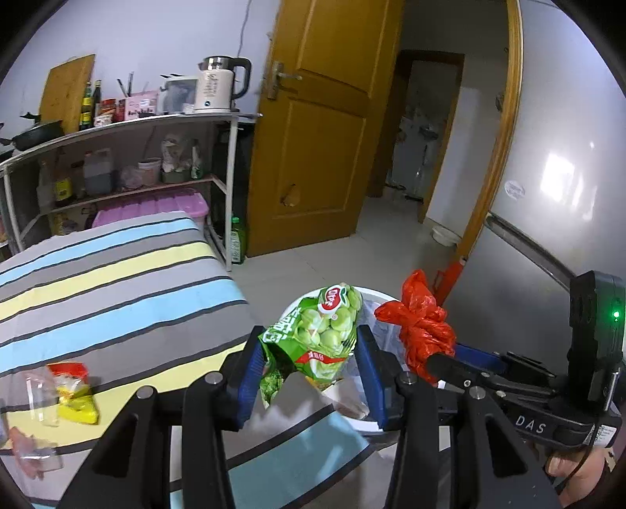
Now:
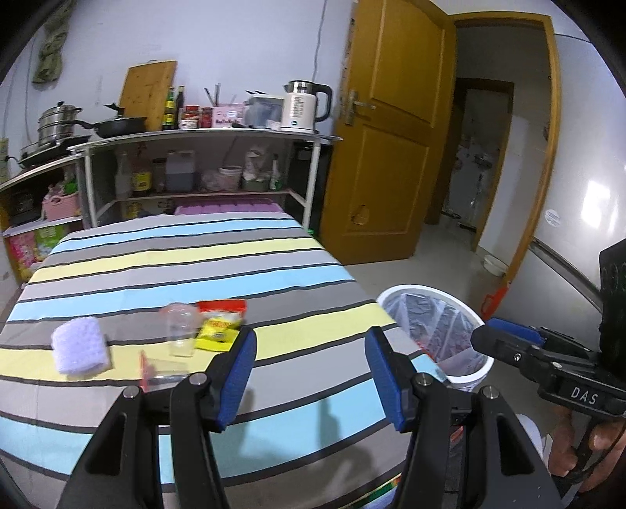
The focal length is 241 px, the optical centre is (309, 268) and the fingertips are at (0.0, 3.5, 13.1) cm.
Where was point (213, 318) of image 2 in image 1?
[59, 387]
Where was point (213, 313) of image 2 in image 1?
[60, 380]
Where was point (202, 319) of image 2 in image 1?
[55, 386]
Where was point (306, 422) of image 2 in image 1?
out of view
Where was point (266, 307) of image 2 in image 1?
[123, 358]
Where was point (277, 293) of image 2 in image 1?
[139, 334]
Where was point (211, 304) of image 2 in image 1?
[60, 367]
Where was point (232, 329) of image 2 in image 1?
[81, 396]
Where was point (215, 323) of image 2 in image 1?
[61, 393]
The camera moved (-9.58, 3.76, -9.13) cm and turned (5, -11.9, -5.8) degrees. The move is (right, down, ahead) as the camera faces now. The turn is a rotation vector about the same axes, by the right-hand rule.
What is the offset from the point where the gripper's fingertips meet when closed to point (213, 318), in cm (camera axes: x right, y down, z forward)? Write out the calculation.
Same point in image 1: (59, 387)
Lens distortion: too large to triangulate
Depth ≈ 21.9 cm
Right of the camera ≈ -9.4 cm
Down from the camera ≈ 4.9 cm
Offset = (right, down, depth) - fingertips = (-9.4, 4.9, 21.9) - (0.0, 3.5, 13.1) = (-9.4, 1.4, 8.8) cm
Would closing now pinch that exact spot? no
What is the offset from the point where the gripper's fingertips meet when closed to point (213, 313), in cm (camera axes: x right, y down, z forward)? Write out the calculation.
Same point in image 1: (60, 380)
Lens distortion: too large to triangulate
Depth ≈ 22.3 cm
Right of the camera ≈ -9.5 cm
Down from the camera ≈ 4.5 cm
Offset = (right, down, depth) - fingertips = (-9.5, 4.5, 22.3) - (0.0, 3.5, 13.1) = (-9.5, 1.0, 9.2) cm
Would closing now pinch that exact spot? no
